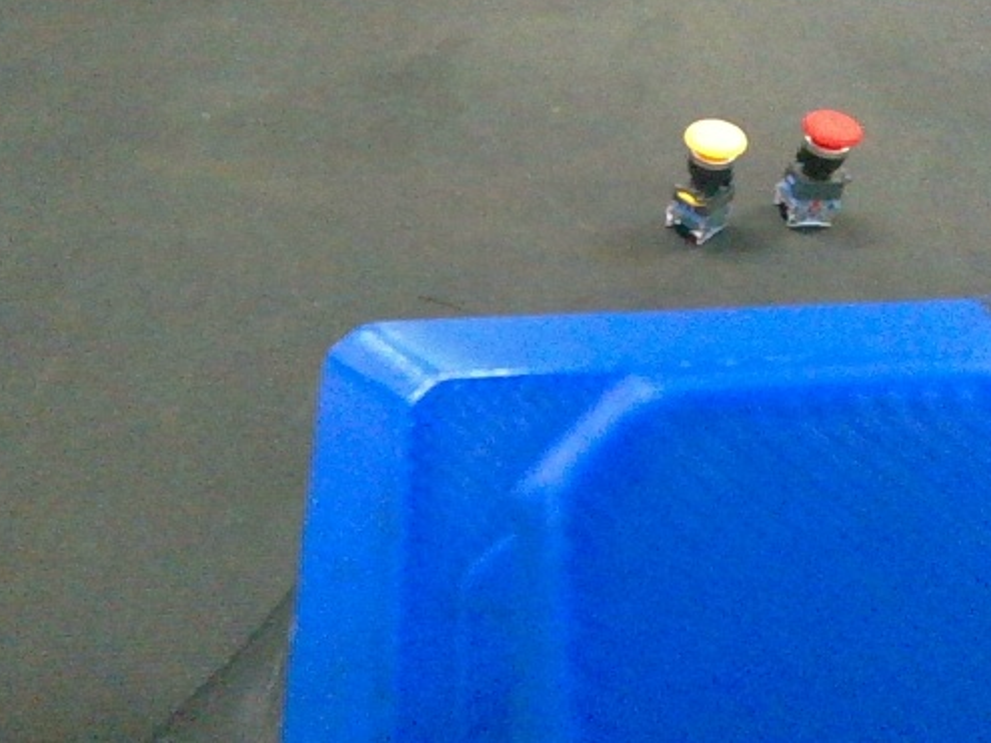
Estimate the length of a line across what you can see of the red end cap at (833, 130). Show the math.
Real size ≈ 3.9 cm
Opposite edges: (803, 130), (861, 130)
Size in pixels = 861 − 803 = 58 px
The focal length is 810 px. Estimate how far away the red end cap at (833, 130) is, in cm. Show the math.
Distance = focal length × real size / size in pixels = 810 × 3.9 / 58 = 54.5 cm
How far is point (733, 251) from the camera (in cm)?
55.9
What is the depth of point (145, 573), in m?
0.369
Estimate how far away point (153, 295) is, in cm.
49.9
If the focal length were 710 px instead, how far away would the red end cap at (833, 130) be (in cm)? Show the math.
Distance = focal length × real size / size in pixels = 710 × 3.9 / 58 = 47.7 cm
